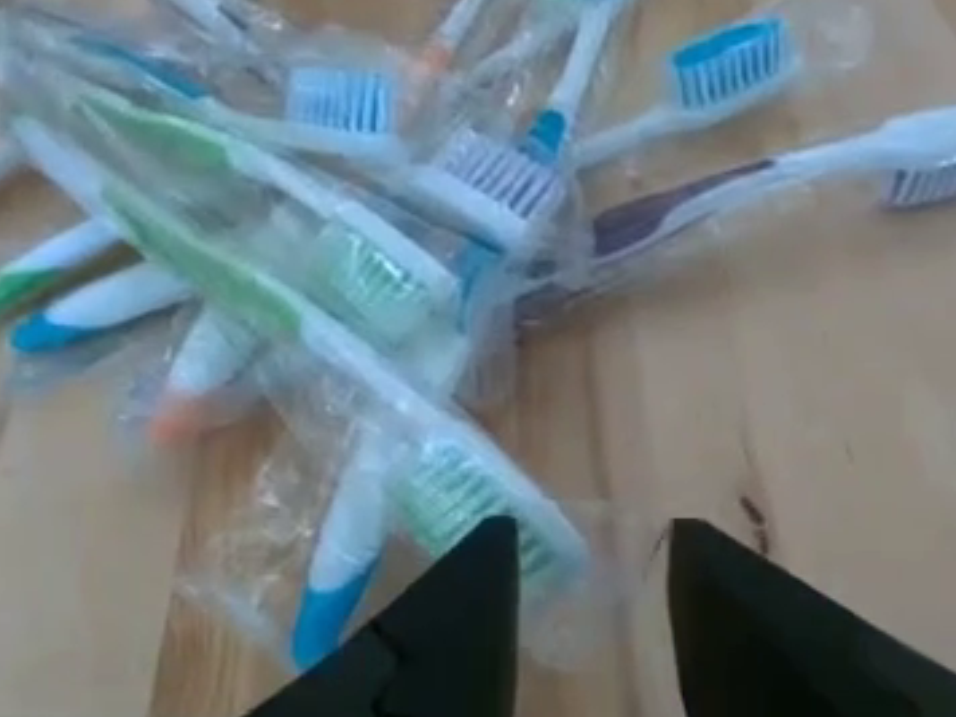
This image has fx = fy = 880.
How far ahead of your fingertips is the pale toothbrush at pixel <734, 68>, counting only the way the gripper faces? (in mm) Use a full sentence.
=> Only counting the approach direction, the pale toothbrush at pixel <734, 68> is forward of the fingertip plane by 107 millimetres.
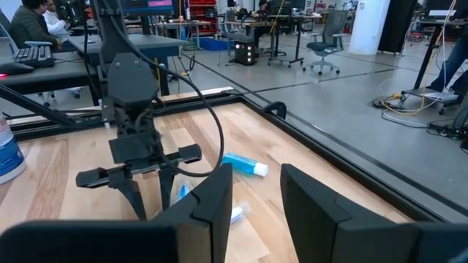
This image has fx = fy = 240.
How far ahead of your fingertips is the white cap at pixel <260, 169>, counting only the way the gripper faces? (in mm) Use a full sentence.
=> Only counting the approach direction, the white cap at pixel <260, 169> is forward of the fingertip plane by 302 millimetres.
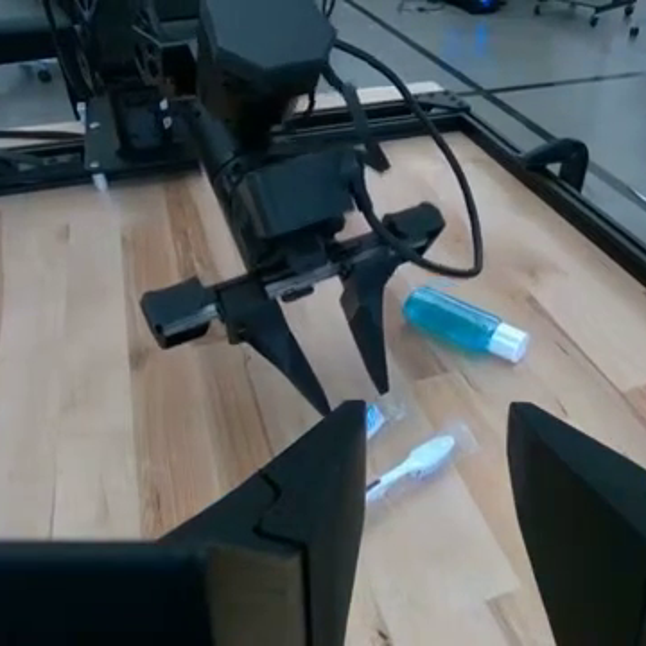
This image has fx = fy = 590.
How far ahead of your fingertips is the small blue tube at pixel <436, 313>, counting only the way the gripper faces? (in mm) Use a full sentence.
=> Only counting the approach direction, the small blue tube at pixel <436, 313> is forward of the fingertip plane by 305 millimetres.
